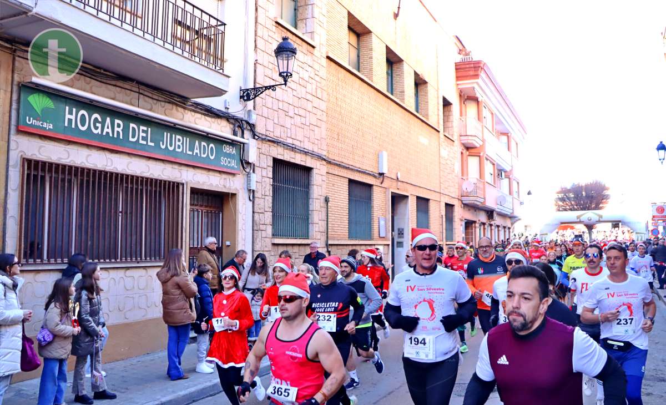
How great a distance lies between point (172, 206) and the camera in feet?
34.7

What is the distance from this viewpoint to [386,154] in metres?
19.7

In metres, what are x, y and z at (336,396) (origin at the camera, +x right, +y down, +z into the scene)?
(0.03, 1.61, 4.68)

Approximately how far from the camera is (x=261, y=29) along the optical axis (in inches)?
512

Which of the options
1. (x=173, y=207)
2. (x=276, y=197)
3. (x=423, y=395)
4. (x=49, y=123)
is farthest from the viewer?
(x=276, y=197)

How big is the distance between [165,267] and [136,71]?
3.35 meters

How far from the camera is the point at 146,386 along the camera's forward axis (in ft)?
25.0

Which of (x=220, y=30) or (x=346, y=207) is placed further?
(x=346, y=207)

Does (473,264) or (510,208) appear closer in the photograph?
(473,264)

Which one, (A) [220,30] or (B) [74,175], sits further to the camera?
(A) [220,30]

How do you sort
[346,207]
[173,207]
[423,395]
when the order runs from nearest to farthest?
[423,395] < [173,207] < [346,207]

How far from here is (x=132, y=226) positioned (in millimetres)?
9766

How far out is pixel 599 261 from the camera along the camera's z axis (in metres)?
7.39

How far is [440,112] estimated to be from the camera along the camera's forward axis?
26516mm

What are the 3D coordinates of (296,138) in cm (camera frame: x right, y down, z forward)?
(-92, -162, 1427)

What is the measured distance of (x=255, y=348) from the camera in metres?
4.33

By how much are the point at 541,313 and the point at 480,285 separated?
6.07m

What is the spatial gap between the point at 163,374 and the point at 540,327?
6783 mm

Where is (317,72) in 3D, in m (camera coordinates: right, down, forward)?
(-0.43, -3.53, 15.34)

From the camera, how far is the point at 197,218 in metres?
11.5

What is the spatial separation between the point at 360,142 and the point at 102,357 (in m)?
11.2

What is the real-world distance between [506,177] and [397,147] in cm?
2329

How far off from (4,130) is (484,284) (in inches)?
286
